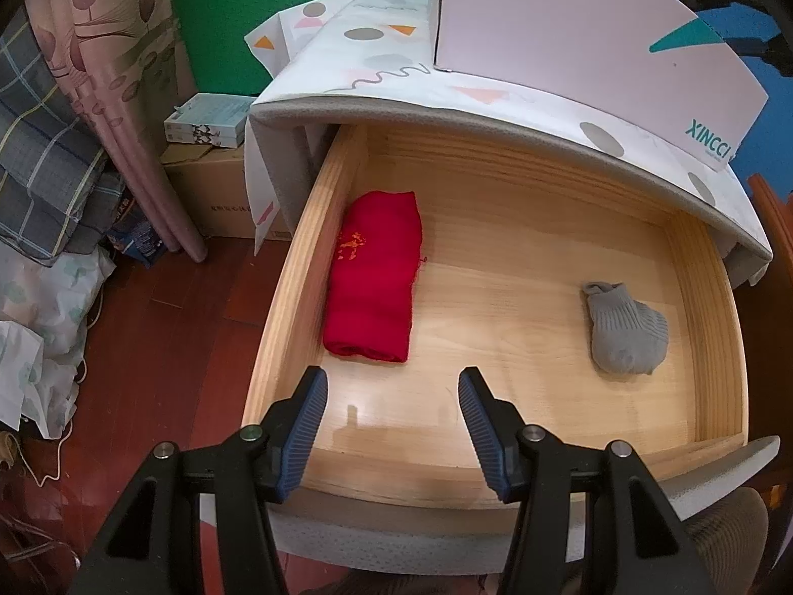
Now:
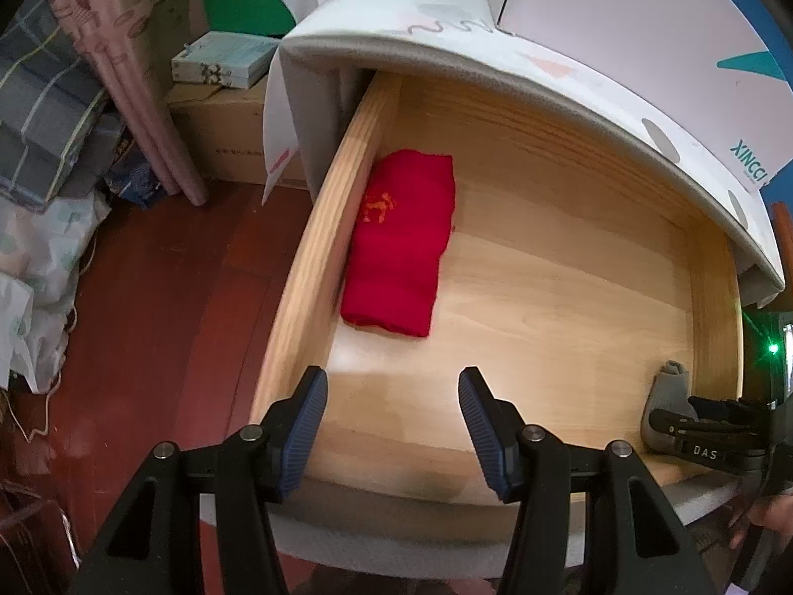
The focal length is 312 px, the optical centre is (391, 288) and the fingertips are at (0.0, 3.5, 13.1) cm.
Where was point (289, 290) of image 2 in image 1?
[269, 323]
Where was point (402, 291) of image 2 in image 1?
[378, 320]
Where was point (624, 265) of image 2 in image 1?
[601, 271]
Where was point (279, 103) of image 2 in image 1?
[256, 161]
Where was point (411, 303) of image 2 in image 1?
[388, 330]
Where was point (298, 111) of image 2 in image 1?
[272, 167]
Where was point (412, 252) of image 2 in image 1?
[384, 282]
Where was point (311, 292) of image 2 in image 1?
[289, 324]
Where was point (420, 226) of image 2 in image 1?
[390, 258]
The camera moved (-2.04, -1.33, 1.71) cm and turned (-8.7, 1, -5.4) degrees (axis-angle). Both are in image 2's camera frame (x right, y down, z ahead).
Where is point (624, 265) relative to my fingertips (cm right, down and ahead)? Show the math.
In image 1: (601, 271)
Lens distortion: too large to triangulate
Depth by eye ≈ 24.6 cm
Right of the camera ≈ 23.1 cm
Down from the camera ≈ -2.3 cm
Offset = (right, down, depth) - fingertips = (23.1, -2.3, 24.6) - (0.0, 3.5, 13.1) = (23.1, -5.8, 11.5) cm
Is that point where the fingertips would close? no
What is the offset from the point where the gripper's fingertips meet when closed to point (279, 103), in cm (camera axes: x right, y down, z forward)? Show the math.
In image 1: (256, 161)
Lens distortion: noticeable, but triangulation still works here
With the camera's turn undone = (256, 161) rotated by (8.7, -1, 5.4) degrees = (254, 86)
Parallax in x = 254 - 279 = -25 px
Pixels from centre = 254 - 391 = -137 px
Depth = (focal length * move right - pixels from centre * move ahead) / parallax = (312 * (-2.04) - (-137) * 1.71) / (-25) = (-636.48 - (-234.27)) / (-25) = -402.21 / (-25) = 16.1 cm
Right of the camera ≈ -7.0 cm
Down from the camera ≈ -11.6 cm
Offset = (right, down, depth) - fingertips = (-7.0, -11.6, 16.1) - (0.0, 3.5, 13.1) = (-7.0, -15.1, 3.0) cm
Is that point where the fingertips would close? no
